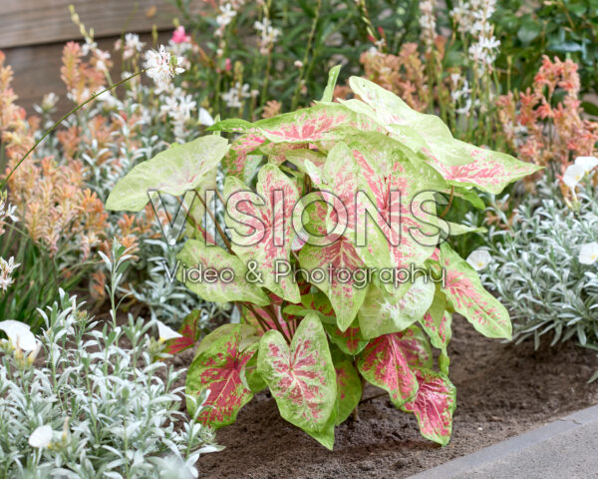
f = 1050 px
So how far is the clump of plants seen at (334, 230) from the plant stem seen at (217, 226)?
159 millimeters.
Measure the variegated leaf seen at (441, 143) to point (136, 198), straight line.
350 millimeters.
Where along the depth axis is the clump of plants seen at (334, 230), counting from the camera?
1124 millimeters.
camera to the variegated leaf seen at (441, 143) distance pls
1191 millimeters.
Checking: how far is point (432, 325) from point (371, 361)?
86 millimeters.
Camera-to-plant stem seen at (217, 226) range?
1213 millimeters.
